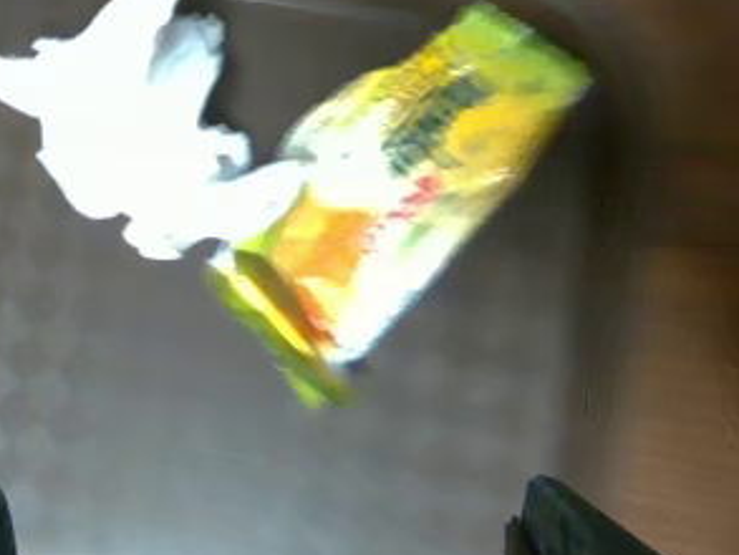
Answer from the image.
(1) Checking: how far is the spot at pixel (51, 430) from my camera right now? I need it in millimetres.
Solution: Approx. 243 millimetres
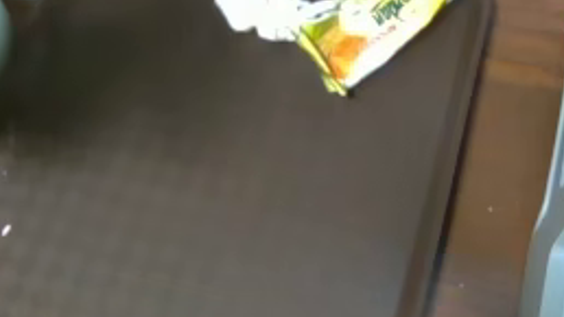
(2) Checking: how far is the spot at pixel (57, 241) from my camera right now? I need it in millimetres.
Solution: Approx. 428 millimetres
